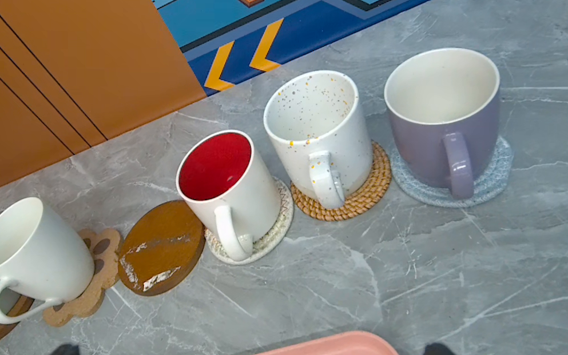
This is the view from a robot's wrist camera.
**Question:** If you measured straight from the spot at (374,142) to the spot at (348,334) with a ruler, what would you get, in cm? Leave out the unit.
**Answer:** 19.4

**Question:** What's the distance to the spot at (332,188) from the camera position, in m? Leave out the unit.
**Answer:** 0.310

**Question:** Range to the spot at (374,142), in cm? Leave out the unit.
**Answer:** 42.6

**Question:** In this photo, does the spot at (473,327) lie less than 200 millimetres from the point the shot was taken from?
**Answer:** No.

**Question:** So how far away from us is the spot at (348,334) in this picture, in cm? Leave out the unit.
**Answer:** 31.1

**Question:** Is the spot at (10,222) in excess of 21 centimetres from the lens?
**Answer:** Yes.

